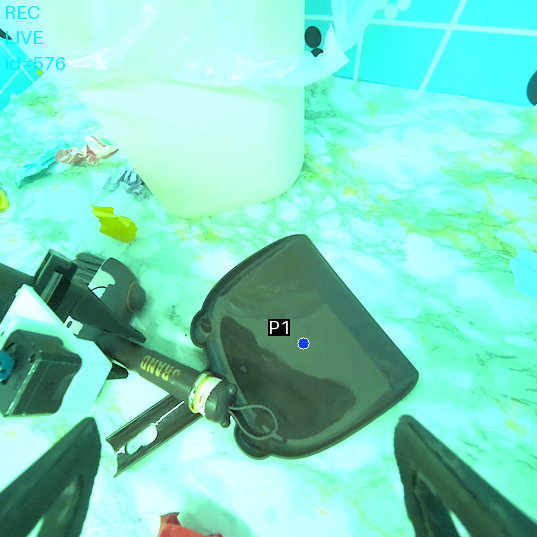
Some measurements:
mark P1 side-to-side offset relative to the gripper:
right: 54 mm
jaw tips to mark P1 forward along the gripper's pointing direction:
143 mm
